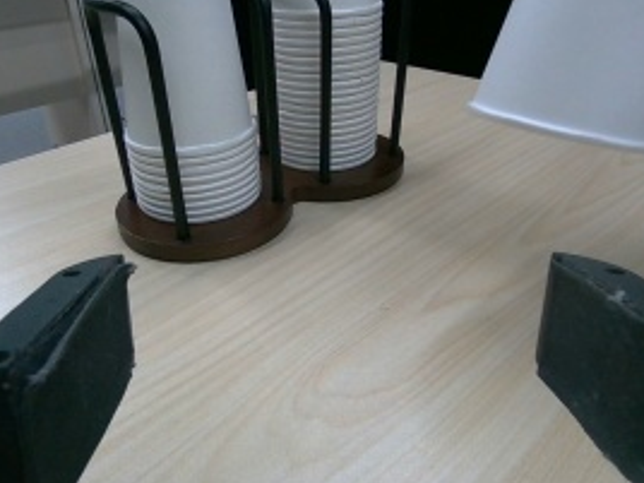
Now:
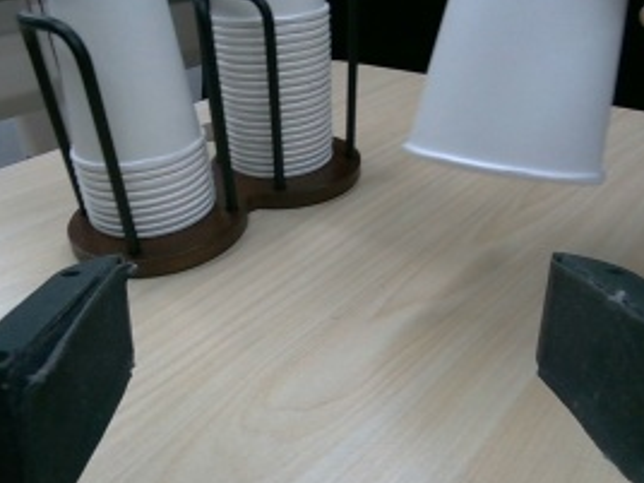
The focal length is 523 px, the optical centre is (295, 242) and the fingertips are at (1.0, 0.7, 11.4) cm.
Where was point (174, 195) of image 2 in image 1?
[224, 182]
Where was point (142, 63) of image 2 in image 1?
[203, 50]
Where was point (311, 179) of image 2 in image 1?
[354, 173]
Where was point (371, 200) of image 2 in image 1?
[415, 197]
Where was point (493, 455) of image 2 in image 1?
[548, 451]
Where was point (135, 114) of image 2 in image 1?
[193, 100]
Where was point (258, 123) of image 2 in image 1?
[307, 116]
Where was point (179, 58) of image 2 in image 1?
[237, 48]
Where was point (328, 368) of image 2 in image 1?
[378, 358]
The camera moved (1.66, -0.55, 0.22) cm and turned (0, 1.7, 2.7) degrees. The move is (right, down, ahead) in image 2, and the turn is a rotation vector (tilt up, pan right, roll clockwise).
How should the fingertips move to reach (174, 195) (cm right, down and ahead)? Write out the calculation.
Same point in image 1: (224, 182)
Lens distortion: small
With the camera's turn undone = (224, 182) rotated by (0, -1.7, -2.7) degrees = (205, 186)
Disparity in x = 205 − 174 = 31 px
Pixels from centre = 205 − 295 = -90 px
Depth = (focal length × move right − pixels from centre × move ahead) ÷ disparity = (523 × 1.66 − (-90) × 0.22) ÷ 31 = (868.18 − (-19.8)) ÷ 31 = 887.98 ÷ 31 = 28.6 cm
Right of the camera = (x − centre x) × depth ÷ focal length = (174 − 295) × 28.6 ÷ 523 = -6.6 cm
Down from the camera = (y − centre y) × depth ÷ focal length = (195 − 242) × 28.6 ÷ 523 = -2.6 cm
From the fingertips = (right, down, depth) − fingertips = (-6.6, -2.6, 28.6) − (1.0, 0.7, 11.4) = (-7.6, -3.3, 17.2) cm
Is that point where the fingertips would close? no
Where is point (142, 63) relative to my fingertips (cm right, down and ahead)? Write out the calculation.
Same point in image 1: (203, 50)
Lens distortion: small
With the camera's turn undone = (203, 50) rotated by (0, -1.7, -2.7) degrees = (178, 54)
Disparity in x = 178 − 142 = 36 px
Pixels from centre = 178 − 295 = -117 px
Depth = (focal length × move right − pixels from centre × move ahead) ÷ disparity = (523 × 1.66 − (-117) × 0.22) ÷ 36 = (868.18 − (-25.74)) ÷ 36 = 893.92 ÷ 36 = 24.8 cm
Right of the camera = (x − centre x) × depth ÷ focal length = (142 − 295) × 24.8 ÷ 523 = -7.3 cm
Down from the camera = (y − centre y) × depth ÷ focal length = (63 − 242) × 24.8 ÷ 523 = -8.5 cm
From the fingertips = (right, down, depth) − fingertips = (-7.3, -8.5, 24.8) − (1.0, 0.7, 11.4) = (-8.3, -9.2, 13.4) cm
Is that point where the fingertips would close? no
